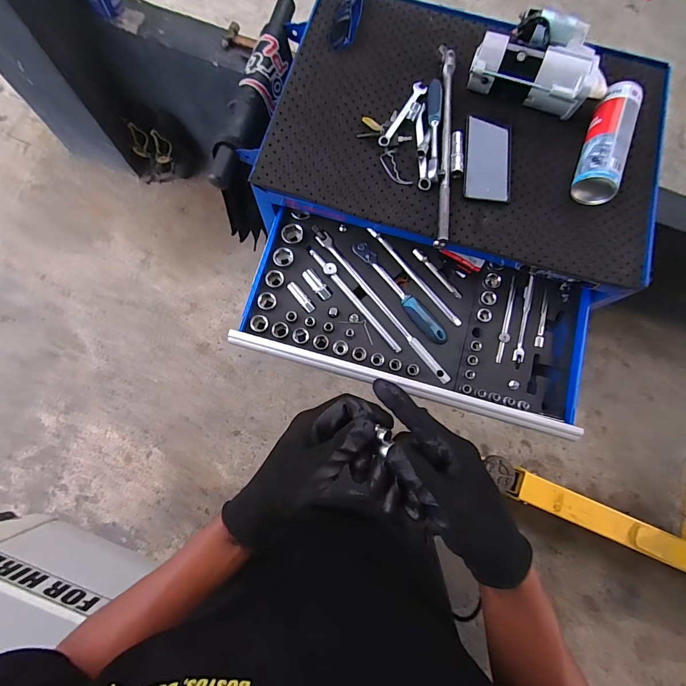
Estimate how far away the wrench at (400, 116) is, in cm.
65.2
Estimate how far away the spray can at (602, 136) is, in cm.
62.2
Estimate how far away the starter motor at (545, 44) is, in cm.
62.6
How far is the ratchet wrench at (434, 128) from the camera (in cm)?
63.2
